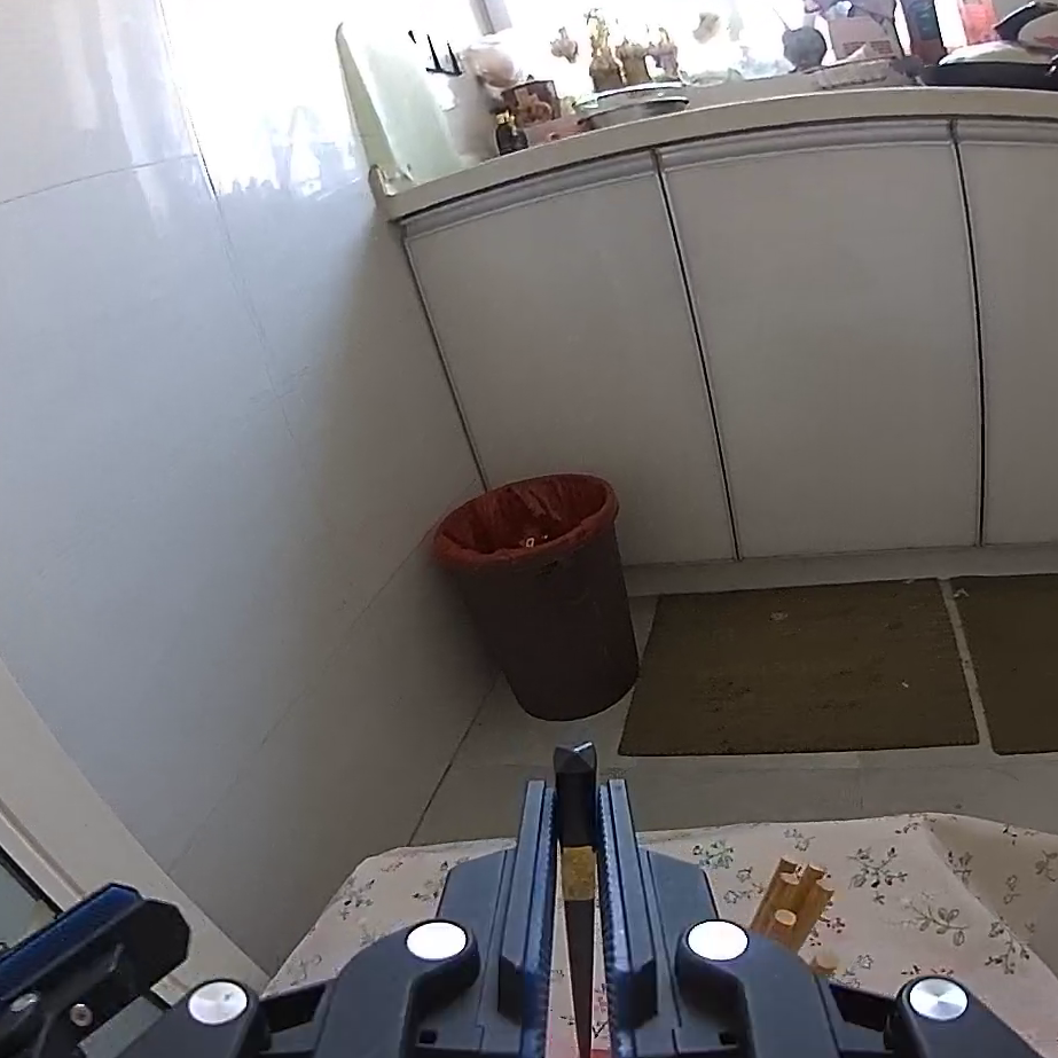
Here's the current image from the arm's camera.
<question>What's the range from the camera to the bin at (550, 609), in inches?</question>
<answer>37.0</answer>
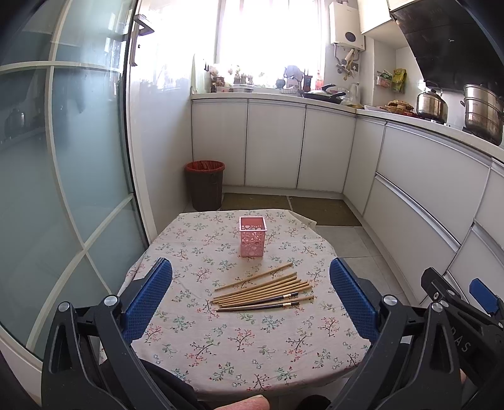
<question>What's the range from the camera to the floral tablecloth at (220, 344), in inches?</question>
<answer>12.9</answer>
